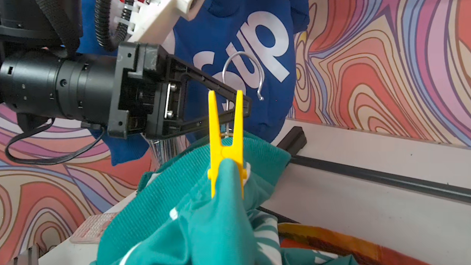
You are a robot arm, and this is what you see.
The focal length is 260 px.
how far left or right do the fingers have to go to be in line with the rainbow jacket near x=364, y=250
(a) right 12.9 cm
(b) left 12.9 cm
a
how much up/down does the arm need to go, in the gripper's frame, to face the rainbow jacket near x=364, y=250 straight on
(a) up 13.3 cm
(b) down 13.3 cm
b
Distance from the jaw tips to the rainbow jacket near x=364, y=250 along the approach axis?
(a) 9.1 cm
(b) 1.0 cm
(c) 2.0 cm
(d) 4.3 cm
a
